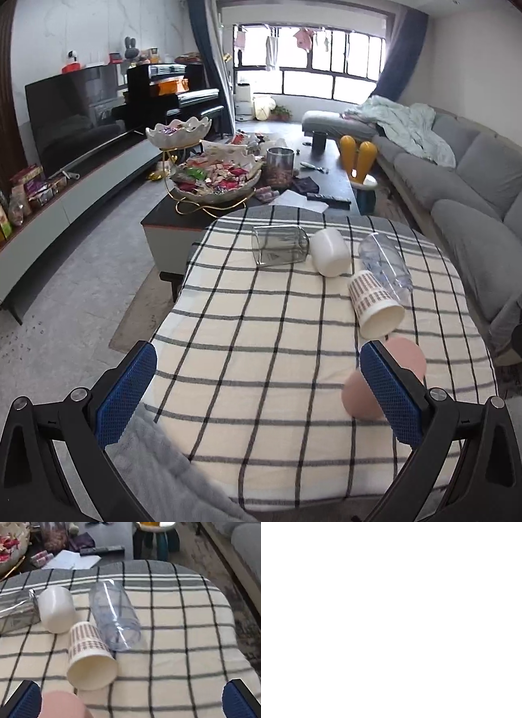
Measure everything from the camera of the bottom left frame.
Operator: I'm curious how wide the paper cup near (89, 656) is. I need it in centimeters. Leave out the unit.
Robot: 6.4
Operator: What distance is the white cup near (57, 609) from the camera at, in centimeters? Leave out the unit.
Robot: 41.5
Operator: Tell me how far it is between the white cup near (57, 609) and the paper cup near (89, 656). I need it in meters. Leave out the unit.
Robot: 0.134
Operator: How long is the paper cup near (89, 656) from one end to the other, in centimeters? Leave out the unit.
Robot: 10.1
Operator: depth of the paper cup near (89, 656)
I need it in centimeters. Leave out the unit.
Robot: 32.2
